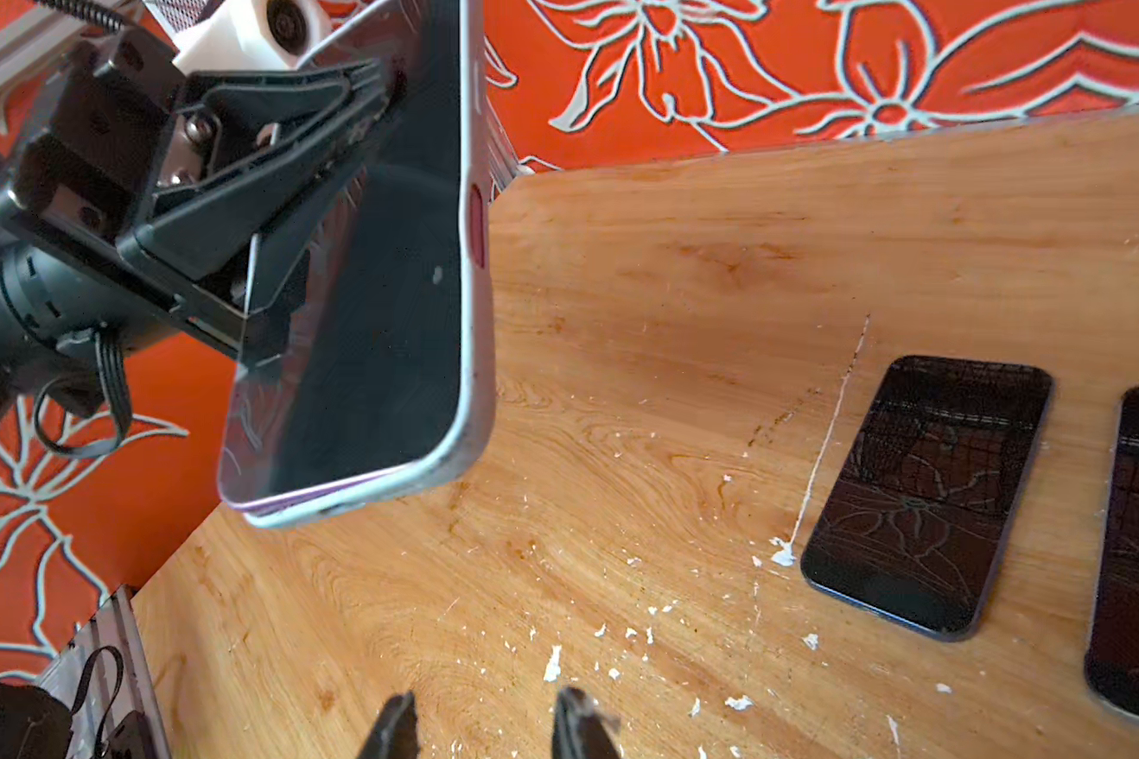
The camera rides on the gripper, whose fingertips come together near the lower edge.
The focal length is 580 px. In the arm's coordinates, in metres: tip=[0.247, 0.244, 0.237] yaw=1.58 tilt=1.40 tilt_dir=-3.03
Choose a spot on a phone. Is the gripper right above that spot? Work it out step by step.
Phone: at (904, 551)
Going straight down, the gripper lands: below the image
Offset right in the image: about 0.109 m
Offset up in the image: about 0.128 m
Image right, in the arm's axes = (cos(yaw), sin(yaw)) = (cos(1.58), sin(1.58)) = (-0.009, 1.000)
Image up, in the arm's axes = (-sin(yaw), cos(yaw)) = (-1.000, -0.009)
Move = offset right * image right + offset up * image up = 0.109 * (-0.009, 1.000) + 0.128 * (-1.000, -0.009) = (-0.129, 0.108) m
Target = tip + move = (0.247, 0.244) + (-0.129, 0.108) = (0.118, 0.352) m
Length of the move = sqrt((-0.129)^2 + 0.108^2) = 0.168 m
Lined up (within 0.02 m)? 0.168 >= 0.02, so no
